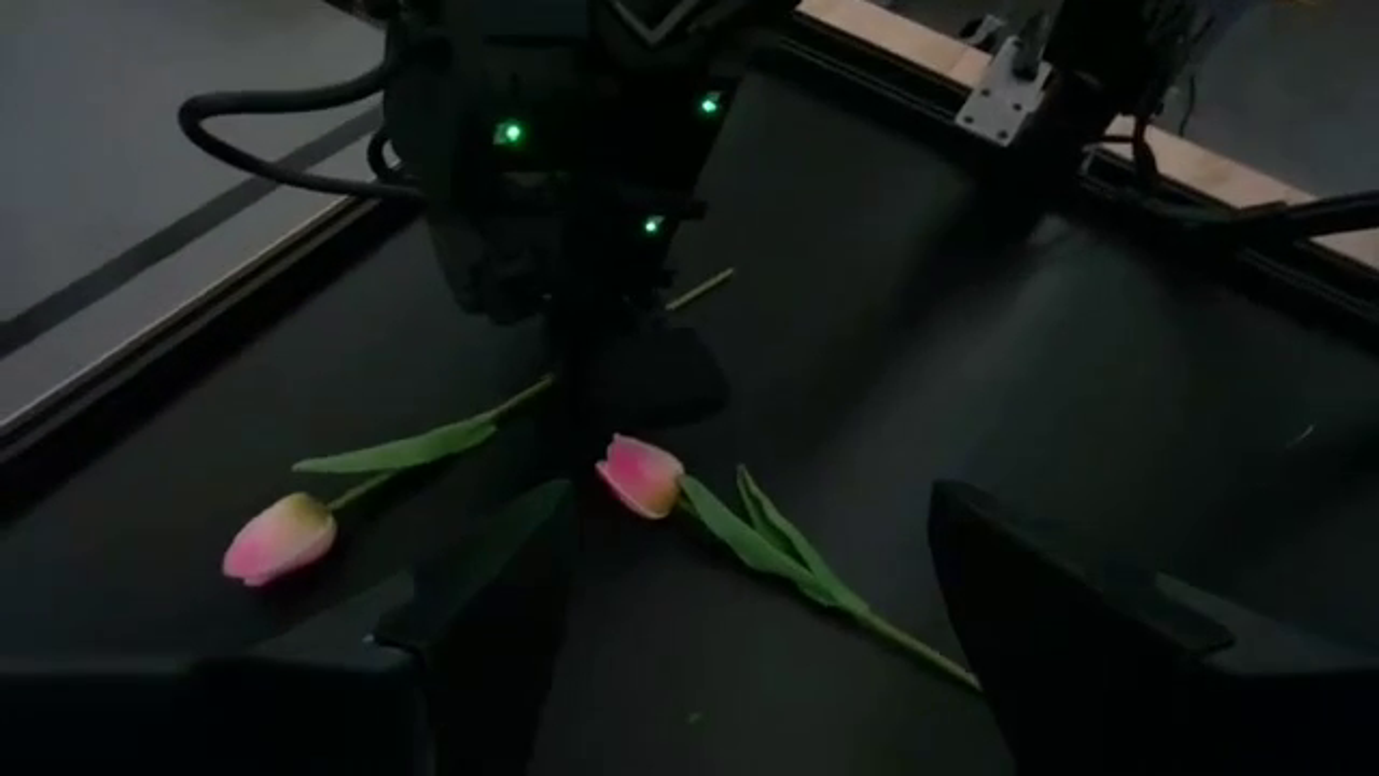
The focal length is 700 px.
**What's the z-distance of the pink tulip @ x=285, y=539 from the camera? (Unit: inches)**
About 12.3 in

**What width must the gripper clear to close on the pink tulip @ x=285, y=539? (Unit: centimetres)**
About 2.9 cm

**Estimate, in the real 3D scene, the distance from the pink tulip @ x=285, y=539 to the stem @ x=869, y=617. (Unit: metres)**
About 0.281 m

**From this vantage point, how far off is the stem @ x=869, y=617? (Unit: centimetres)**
About 35.4 cm

